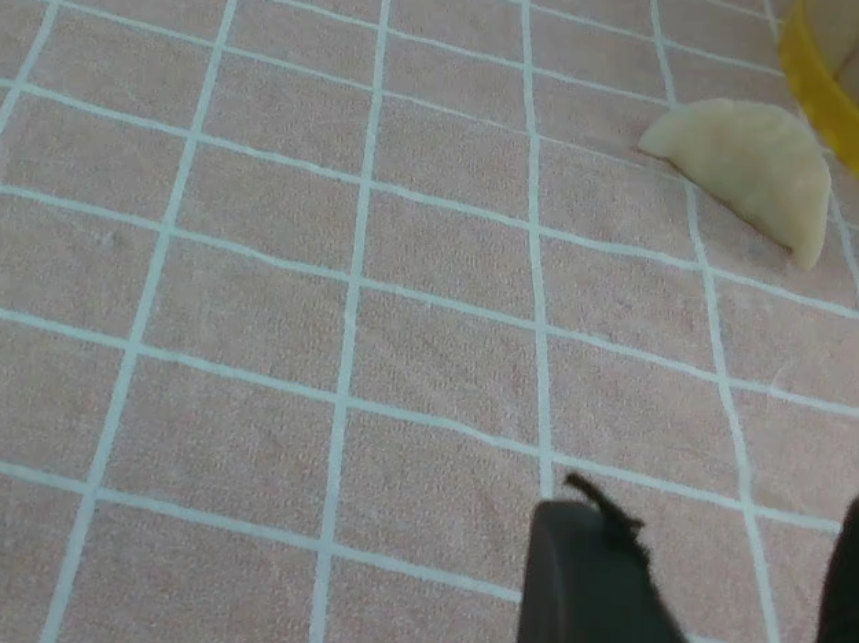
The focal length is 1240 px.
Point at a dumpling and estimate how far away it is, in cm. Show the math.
Position in the image: (745, 173)
Edges: (680, 104), (828, 212)
Size in the image = sqrt((828 - 680)^2 + (212 - 104)^2) = 183 px
Real size: about 5.5 cm
Distance = focal length * real size / size in the image = 1240 * 5.5 / 183 = 37.3 cm
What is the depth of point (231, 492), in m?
0.25
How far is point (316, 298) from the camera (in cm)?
29.7
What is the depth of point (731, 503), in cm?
28.2
